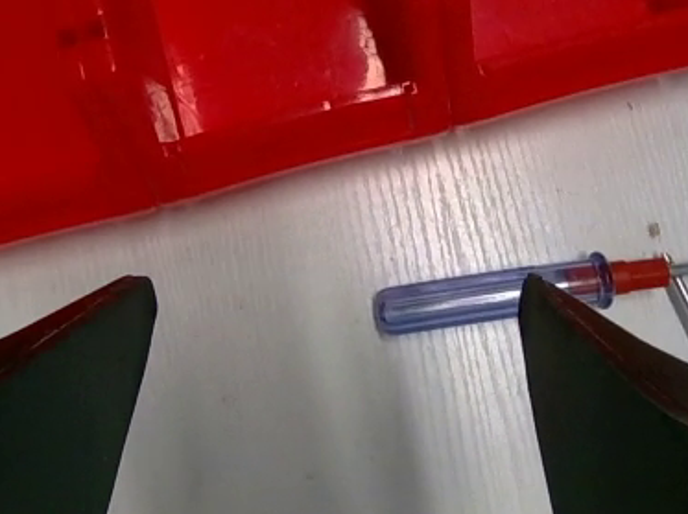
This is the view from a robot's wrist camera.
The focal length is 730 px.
measured depth of point [436, 330] (cm): 30.8
measured depth of point [235, 244] (cm): 31.3
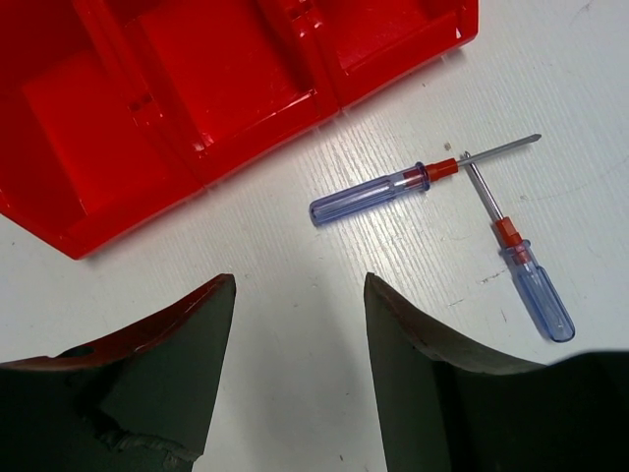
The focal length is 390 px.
measured depth of point [88, 190] (cm): 32.9
measured depth of point [388, 163] (cm): 31.8
